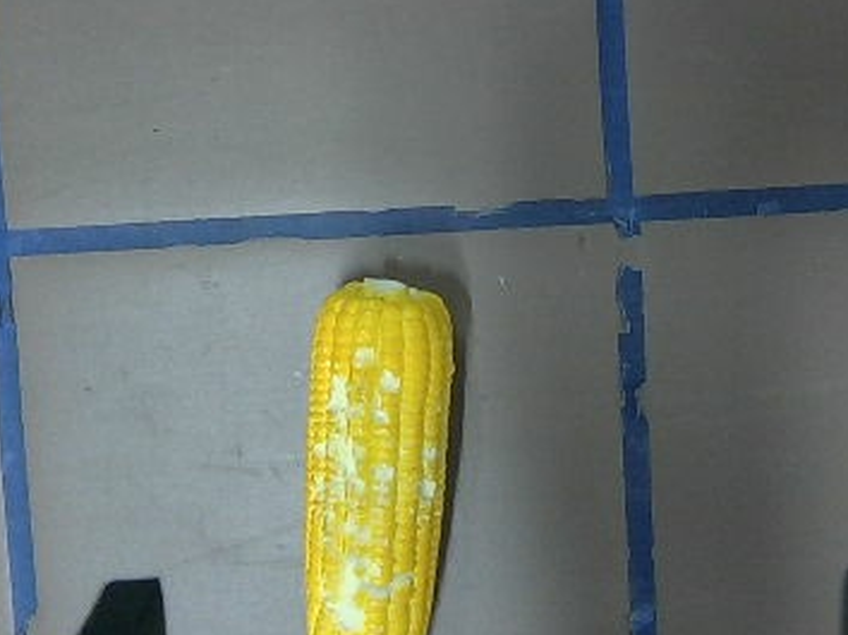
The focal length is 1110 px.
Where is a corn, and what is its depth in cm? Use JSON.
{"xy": [379, 415], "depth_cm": 37.4}
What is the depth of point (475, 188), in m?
0.42
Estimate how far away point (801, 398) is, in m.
0.41
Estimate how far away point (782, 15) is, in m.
0.41
